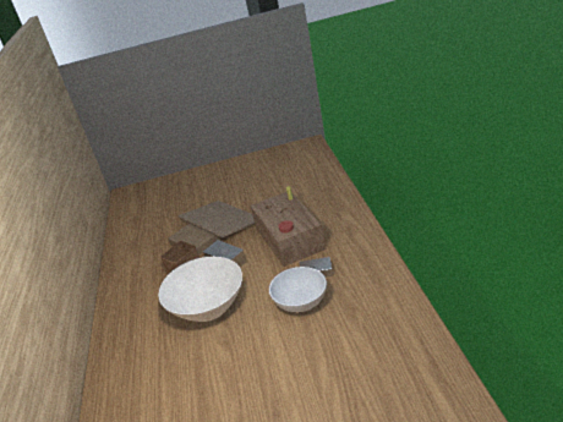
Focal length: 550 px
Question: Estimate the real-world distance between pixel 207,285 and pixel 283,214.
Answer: 0.244m

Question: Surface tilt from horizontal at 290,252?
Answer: 90°

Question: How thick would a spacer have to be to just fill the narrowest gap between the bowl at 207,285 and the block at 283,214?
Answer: 0.103m

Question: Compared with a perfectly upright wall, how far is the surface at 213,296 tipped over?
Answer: 88°

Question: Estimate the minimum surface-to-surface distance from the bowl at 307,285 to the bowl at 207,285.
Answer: 0.058m

